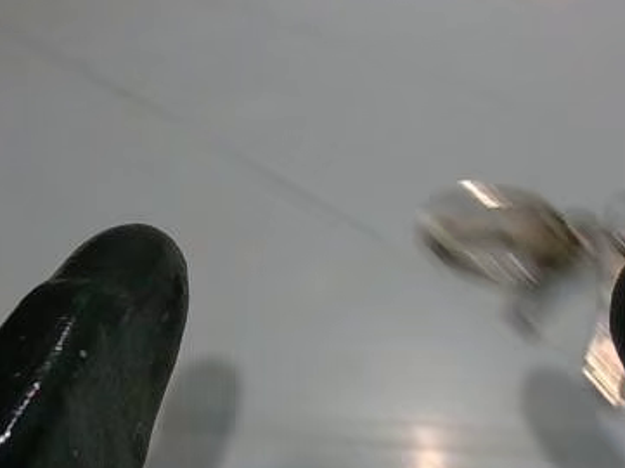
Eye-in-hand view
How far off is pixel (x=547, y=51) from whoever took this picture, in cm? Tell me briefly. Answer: About 35.6 centimetres.
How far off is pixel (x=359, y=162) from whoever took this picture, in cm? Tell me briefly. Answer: About 25.8 centimetres.
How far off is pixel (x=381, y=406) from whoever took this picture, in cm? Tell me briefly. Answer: About 16.3 centimetres.
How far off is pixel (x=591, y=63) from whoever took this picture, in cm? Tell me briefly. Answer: About 33.9 centimetres.
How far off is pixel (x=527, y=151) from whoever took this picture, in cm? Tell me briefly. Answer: About 25.9 centimetres.
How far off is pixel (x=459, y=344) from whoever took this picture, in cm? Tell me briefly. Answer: About 17.7 centimetres.
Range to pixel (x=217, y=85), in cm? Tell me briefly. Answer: It's about 32.7 centimetres away.
